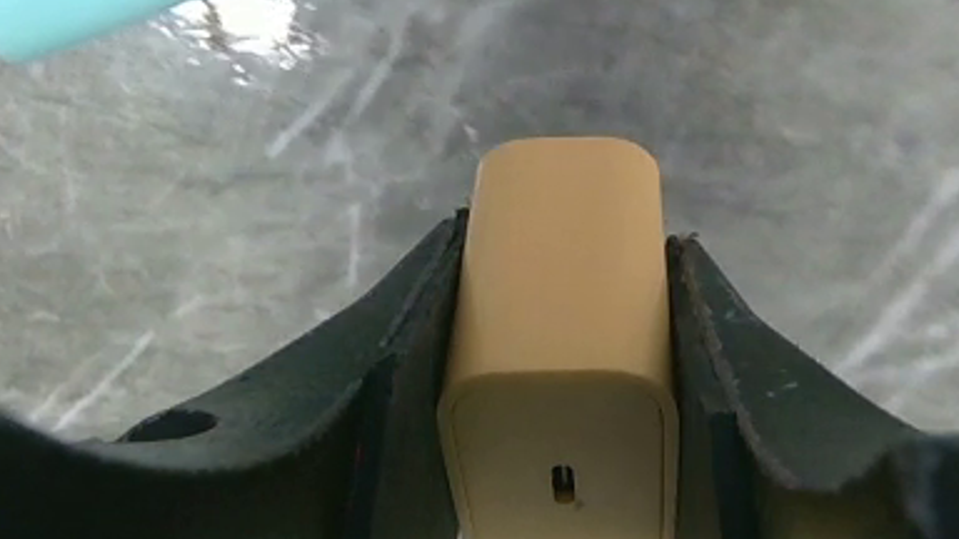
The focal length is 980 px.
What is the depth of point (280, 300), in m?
0.206
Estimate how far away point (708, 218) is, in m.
0.217
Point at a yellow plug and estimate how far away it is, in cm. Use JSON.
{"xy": [555, 415], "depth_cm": 11.3}
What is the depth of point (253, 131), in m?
0.191
